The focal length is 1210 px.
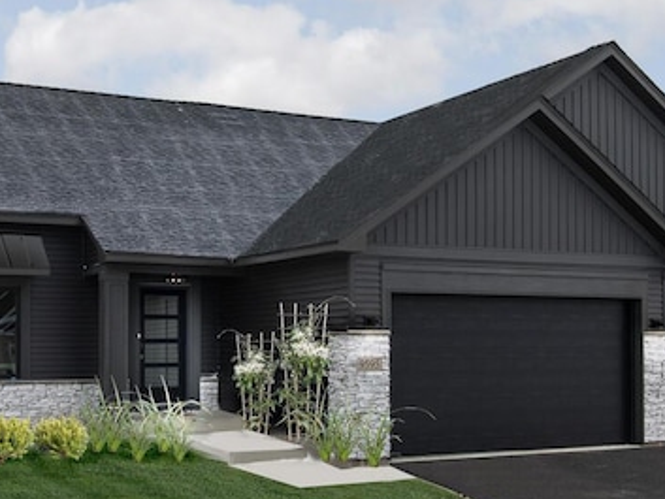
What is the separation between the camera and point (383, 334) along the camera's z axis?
17.8 meters

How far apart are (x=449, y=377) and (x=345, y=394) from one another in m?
1.98

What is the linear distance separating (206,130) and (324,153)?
2606mm

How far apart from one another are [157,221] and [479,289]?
5.94 meters

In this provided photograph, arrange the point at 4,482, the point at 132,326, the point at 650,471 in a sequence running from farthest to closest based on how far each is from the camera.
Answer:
the point at 132,326 > the point at 650,471 > the point at 4,482

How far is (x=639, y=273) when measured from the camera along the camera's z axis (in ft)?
66.6

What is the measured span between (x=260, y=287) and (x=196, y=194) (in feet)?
9.14

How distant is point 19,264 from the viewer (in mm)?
20078

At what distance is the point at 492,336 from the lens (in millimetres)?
19246

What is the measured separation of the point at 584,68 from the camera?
66.1 feet

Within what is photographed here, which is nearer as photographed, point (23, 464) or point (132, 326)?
point (23, 464)

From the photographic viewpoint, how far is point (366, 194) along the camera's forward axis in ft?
63.3

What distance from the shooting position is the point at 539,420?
19517 mm

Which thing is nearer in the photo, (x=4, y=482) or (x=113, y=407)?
(x=4, y=482)

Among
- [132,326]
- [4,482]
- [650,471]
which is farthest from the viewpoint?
[132,326]

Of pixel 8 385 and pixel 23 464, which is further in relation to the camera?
pixel 8 385

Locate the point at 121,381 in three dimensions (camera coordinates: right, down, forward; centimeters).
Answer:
(-351, 219, 2019)

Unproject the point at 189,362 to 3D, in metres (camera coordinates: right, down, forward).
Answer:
(-2.62, 2.06, 22.22)

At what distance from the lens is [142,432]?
681 inches

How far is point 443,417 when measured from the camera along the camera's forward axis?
1864 cm

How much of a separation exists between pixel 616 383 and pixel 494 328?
2.63 m

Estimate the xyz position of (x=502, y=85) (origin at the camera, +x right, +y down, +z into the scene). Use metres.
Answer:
(2.99, -2.89, 21.26)

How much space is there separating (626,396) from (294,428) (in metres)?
5.66
